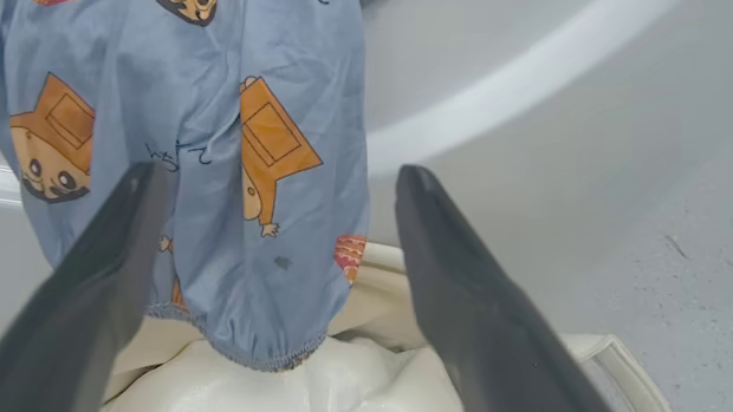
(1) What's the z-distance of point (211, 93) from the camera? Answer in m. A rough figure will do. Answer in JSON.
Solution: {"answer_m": 0.20}
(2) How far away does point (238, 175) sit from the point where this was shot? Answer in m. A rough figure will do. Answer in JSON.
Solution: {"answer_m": 0.21}
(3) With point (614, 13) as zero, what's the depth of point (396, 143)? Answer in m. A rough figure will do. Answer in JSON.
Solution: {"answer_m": 0.06}
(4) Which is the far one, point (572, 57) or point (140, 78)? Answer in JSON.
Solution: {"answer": "point (572, 57)"}
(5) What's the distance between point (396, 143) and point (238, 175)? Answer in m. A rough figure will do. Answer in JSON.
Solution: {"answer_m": 0.09}
